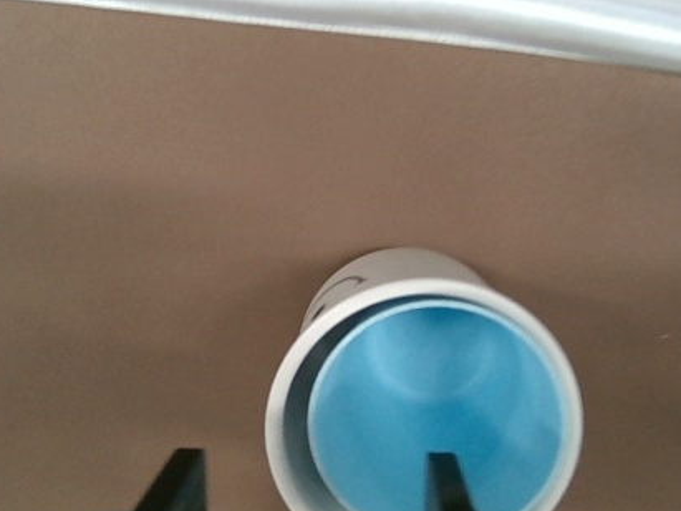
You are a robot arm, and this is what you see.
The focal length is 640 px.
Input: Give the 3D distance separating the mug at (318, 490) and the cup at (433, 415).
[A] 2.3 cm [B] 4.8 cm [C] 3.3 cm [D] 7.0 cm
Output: [D]
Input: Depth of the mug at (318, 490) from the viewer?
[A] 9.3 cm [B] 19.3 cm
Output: [B]
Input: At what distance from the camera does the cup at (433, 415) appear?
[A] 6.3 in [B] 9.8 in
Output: [B]
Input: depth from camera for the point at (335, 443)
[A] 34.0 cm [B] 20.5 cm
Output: [B]
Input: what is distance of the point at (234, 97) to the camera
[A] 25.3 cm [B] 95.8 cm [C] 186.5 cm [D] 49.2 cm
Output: [A]
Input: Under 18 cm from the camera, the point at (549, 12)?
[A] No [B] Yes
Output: [A]
